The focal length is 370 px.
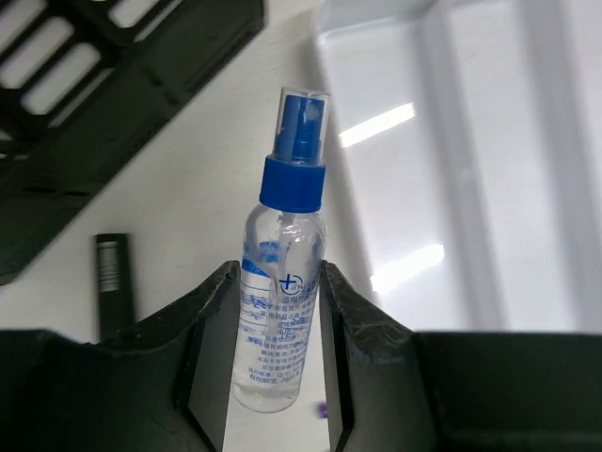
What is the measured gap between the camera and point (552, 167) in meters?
0.279

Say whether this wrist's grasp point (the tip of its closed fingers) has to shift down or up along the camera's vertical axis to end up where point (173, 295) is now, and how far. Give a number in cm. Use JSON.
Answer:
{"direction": "down", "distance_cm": 2.9}

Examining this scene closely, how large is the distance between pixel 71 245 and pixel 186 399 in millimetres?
217

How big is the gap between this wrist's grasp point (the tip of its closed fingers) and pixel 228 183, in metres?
0.124

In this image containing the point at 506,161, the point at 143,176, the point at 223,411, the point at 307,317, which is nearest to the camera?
the point at 223,411

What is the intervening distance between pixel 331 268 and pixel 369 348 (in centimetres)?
7.0

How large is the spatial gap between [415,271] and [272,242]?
0.574ft

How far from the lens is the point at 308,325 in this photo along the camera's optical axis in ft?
0.472

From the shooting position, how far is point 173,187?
0.252 meters

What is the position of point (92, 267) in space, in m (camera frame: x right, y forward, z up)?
(-0.136, 0.248, -0.026)

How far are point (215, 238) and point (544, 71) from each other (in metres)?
0.274

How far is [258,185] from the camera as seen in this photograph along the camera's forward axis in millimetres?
259

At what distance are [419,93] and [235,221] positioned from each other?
16.2 centimetres

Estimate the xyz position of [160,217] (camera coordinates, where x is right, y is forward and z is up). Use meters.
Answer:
(-0.091, 0.252, 0.009)

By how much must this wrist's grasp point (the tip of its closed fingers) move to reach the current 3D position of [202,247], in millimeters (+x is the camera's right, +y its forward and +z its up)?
(-58, 106, 5)

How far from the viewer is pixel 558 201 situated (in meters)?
0.281

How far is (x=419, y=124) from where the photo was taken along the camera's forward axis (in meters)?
0.267

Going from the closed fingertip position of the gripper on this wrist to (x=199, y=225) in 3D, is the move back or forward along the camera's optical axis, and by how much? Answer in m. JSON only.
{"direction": "forward", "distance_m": 0.106}

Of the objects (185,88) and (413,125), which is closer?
(185,88)

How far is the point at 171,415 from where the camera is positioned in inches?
2.62

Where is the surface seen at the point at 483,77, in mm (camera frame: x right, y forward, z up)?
(140, 270, 112)

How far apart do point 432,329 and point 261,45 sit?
0.238 m

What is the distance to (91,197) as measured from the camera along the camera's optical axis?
24.0 cm

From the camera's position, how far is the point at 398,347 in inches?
1.63

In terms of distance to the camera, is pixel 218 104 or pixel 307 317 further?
pixel 218 104

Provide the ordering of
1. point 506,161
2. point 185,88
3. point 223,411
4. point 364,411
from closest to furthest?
1. point 364,411
2. point 223,411
3. point 185,88
4. point 506,161

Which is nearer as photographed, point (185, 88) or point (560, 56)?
point (185, 88)
